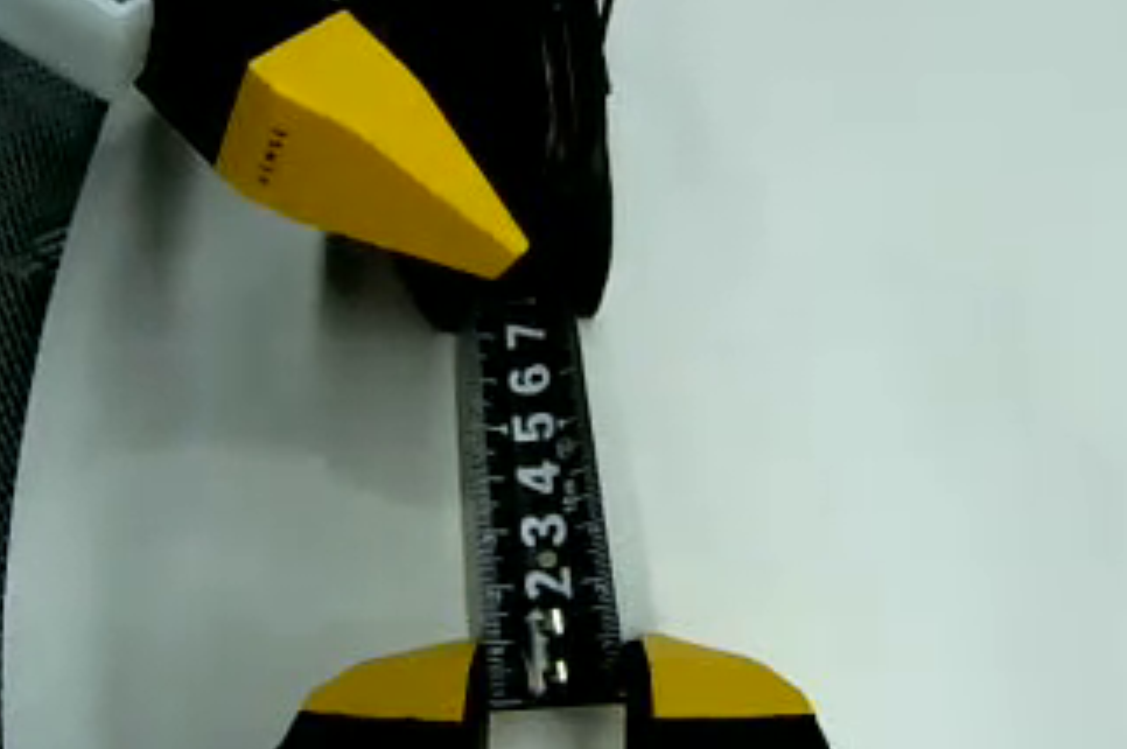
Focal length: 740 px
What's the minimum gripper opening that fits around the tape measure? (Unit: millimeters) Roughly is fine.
23 mm
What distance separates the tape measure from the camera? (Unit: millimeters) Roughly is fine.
109 mm
